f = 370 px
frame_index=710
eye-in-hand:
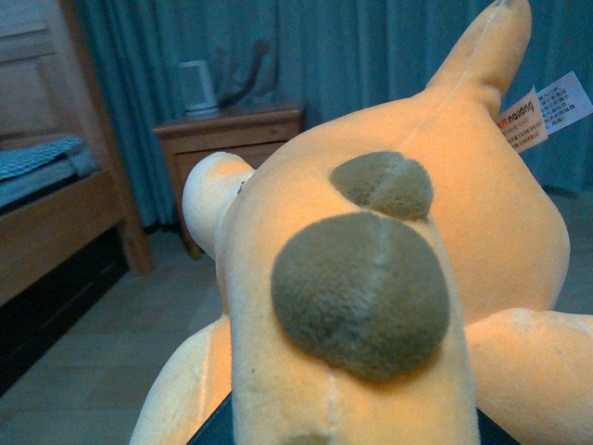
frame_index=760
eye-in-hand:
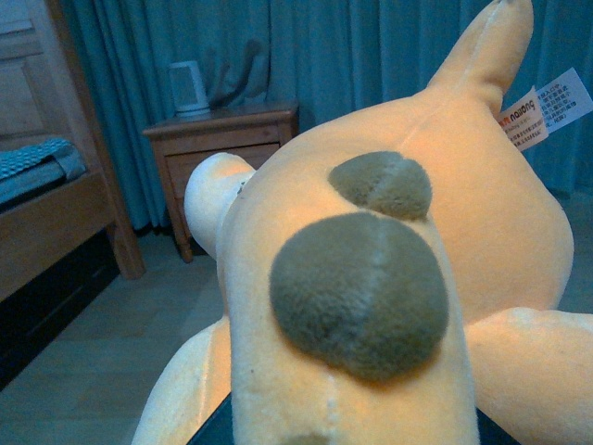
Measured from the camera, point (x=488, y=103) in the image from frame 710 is 14.2 cm away.
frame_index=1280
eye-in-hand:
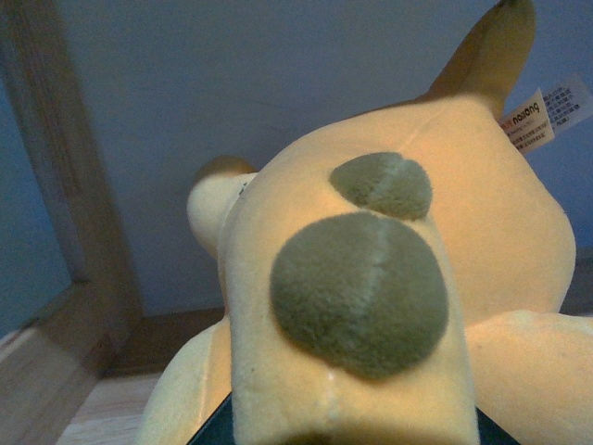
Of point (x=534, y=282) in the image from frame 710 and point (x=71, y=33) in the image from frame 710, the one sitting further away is point (x=71, y=33) in the image from frame 710.
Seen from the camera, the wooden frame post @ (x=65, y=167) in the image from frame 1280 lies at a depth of 28.7 cm.
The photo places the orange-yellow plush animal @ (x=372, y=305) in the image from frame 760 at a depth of 5.3 cm.
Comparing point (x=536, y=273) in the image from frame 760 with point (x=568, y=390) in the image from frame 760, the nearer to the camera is point (x=568, y=390) in the image from frame 760.
